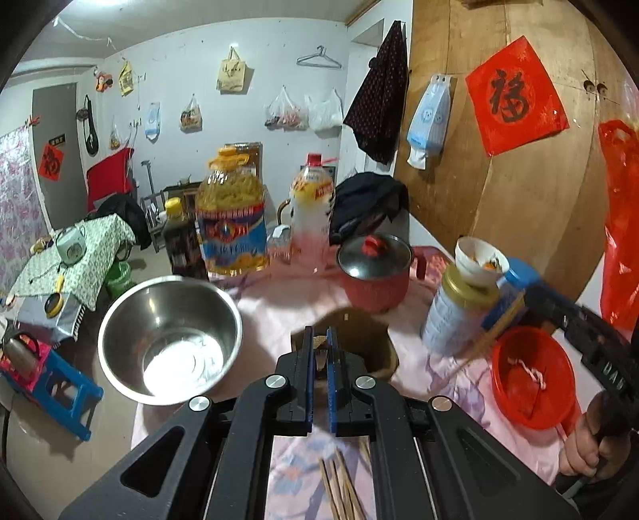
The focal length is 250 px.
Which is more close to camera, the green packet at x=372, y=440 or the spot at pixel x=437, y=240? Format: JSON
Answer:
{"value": null}
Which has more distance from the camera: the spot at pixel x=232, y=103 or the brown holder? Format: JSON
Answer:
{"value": "spot at pixel x=232, y=103"}
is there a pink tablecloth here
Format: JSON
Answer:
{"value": true}
